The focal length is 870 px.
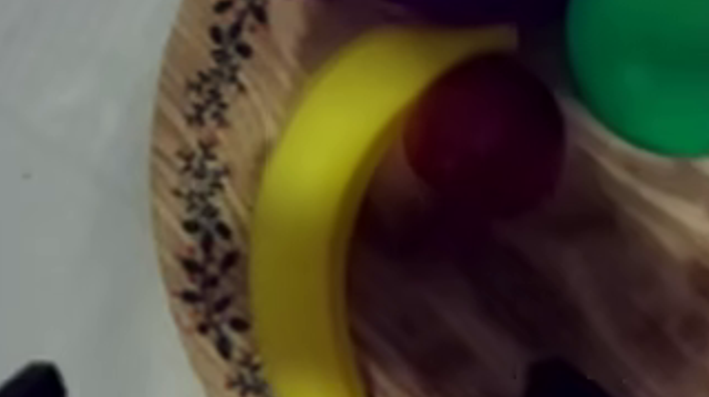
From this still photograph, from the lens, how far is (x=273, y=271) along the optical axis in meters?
0.26

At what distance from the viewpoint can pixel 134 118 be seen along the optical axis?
1.039ft

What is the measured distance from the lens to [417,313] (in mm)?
284

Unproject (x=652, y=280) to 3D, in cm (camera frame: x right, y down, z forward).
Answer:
(9.5, 2.6, 26.3)

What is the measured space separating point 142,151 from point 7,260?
0.259 feet

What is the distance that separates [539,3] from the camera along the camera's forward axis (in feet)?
0.81

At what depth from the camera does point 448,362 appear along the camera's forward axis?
28.0 cm

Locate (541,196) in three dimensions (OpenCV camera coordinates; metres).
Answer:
(0.055, -0.001, 0.251)

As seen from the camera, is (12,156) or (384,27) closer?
(384,27)

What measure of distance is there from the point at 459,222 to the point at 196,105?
0.330 ft

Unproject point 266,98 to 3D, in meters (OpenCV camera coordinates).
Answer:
(-0.030, -0.034, 0.294)

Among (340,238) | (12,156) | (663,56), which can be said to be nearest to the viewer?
(663,56)

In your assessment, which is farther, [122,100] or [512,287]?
[122,100]

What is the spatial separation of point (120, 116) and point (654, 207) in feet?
0.64

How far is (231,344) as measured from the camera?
294 mm

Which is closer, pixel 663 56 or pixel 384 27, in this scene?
pixel 663 56

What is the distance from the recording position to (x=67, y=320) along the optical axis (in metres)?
0.33

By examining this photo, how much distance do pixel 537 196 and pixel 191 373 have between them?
0.14 m

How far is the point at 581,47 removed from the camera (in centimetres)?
22.4

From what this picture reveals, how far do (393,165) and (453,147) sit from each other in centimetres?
4.7

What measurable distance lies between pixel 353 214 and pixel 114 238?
0.10 meters

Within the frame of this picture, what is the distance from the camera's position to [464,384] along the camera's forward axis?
279 mm

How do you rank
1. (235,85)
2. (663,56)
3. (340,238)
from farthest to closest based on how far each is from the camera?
(235,85) → (340,238) → (663,56)
